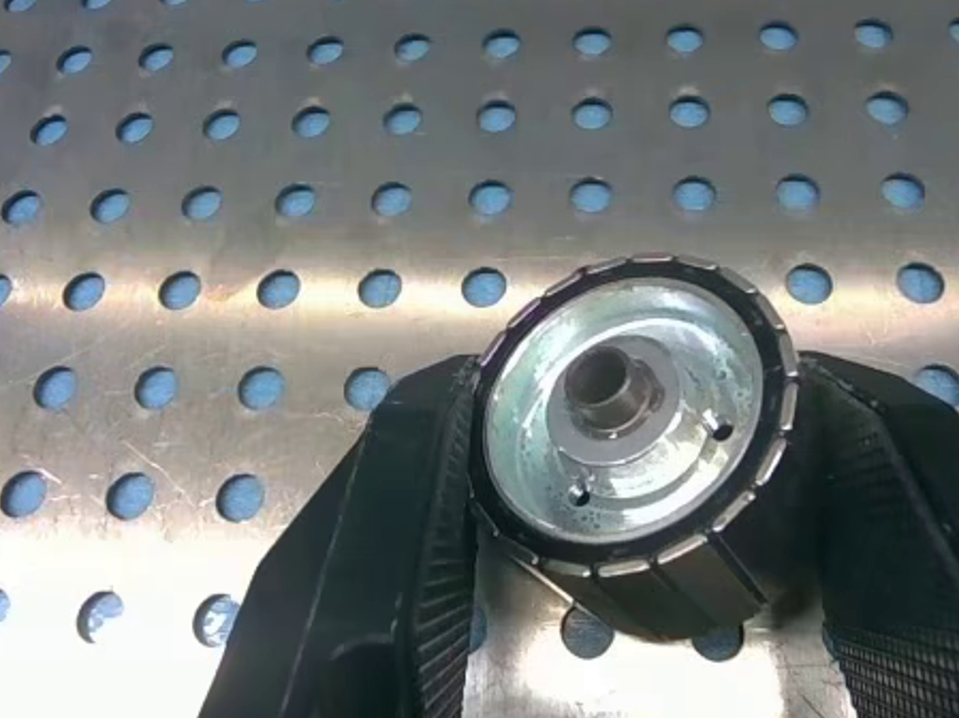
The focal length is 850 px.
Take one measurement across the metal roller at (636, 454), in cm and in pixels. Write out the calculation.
Physical size ≈ 4.3 cm
Opposite edges: (620, 259), (651, 636)
Size in the image = √((651 − 620)² + (636 − 259)²) = 378 px
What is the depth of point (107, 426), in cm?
12.0
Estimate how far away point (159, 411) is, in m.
0.120
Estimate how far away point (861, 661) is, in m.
0.077
